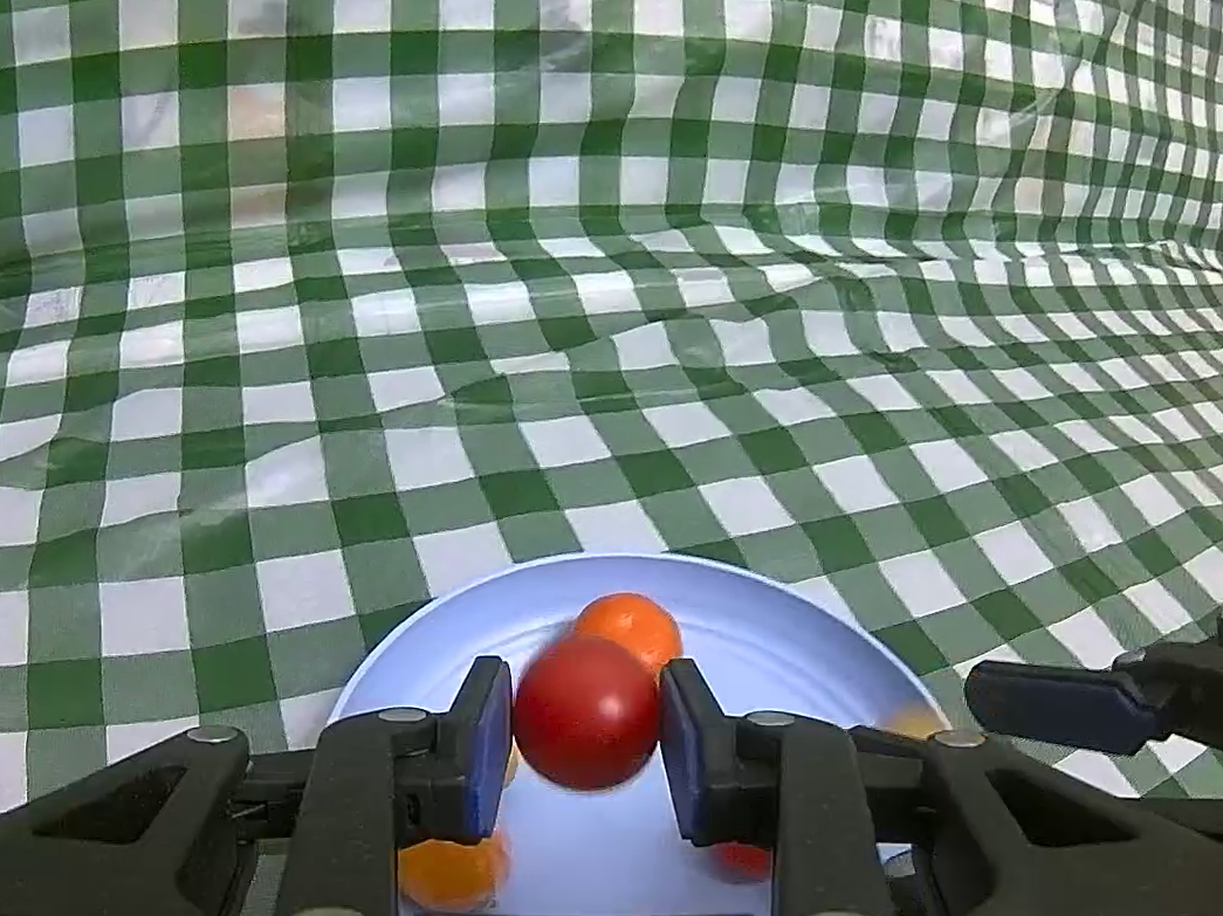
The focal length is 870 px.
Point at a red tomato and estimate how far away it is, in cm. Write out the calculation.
Position in the image: (584, 713)
Edges: (545, 777), (629, 652)
Size in pixels = sqrt((629 - 545)**2 + (777 - 652)**2) = 151 px
Actual size ~ 2.6 cm
Distance = focal length * actual size / size in pixels = 870 * 2.6 / 151 = 15.0 cm
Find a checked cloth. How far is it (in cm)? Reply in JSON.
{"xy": [265, 170], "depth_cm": 44.9}
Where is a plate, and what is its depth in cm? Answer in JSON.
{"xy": [610, 851], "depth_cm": 23.7}
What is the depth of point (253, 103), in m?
0.430
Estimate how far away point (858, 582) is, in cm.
34.6
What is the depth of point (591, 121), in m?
0.513
